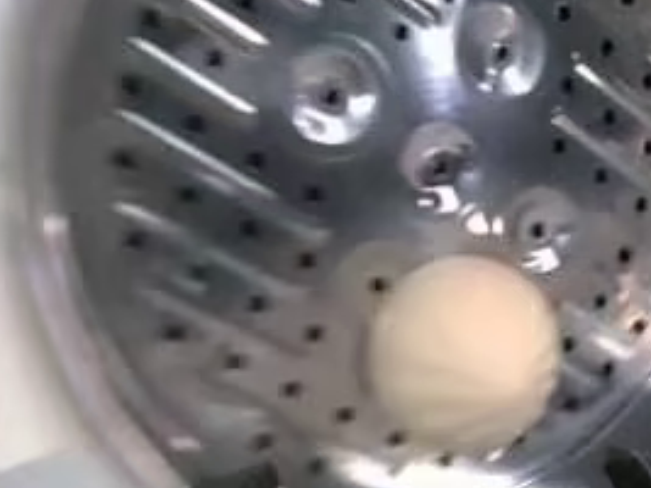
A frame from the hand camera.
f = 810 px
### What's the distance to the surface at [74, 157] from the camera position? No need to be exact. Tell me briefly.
Close to 28 cm.

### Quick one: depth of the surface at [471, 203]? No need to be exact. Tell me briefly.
Depth: 32 cm.

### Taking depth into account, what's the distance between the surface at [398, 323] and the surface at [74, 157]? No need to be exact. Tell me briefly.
13 cm or so.

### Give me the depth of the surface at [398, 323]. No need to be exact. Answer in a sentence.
I'd say 29 cm.

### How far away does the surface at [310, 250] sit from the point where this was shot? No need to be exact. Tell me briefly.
Somewhere near 31 cm.

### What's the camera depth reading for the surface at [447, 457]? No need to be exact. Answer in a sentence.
It's about 33 cm away.

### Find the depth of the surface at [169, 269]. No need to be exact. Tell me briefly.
Estimated at 30 cm.

